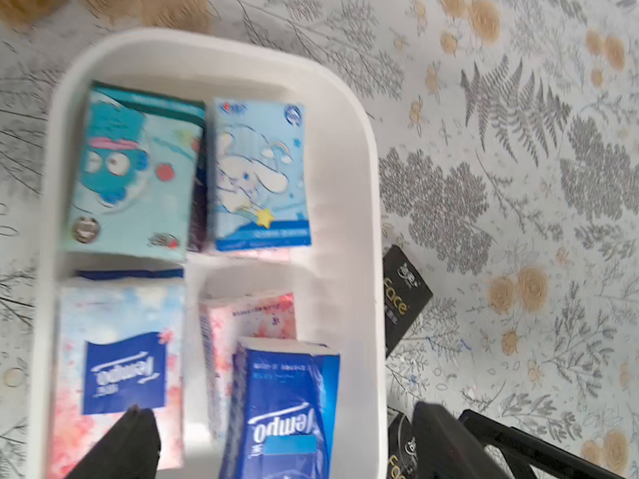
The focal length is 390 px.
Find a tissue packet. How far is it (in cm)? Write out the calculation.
Location: (257, 214)
Edges: (209, 176), (302, 171)
Span in pixels = √((302 - 209)² + (176 - 171)²) = 93 px
Real span ≈ 4.8 cm
Depth = focal length × real span / span in pixels = 390 × 4.8 / 93 = 20.1 cm
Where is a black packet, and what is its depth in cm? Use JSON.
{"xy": [407, 294], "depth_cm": 27.8}
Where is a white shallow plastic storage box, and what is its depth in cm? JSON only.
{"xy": [172, 62], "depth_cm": 19.5}
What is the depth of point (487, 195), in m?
0.35
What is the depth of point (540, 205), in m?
0.38
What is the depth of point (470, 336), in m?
0.33
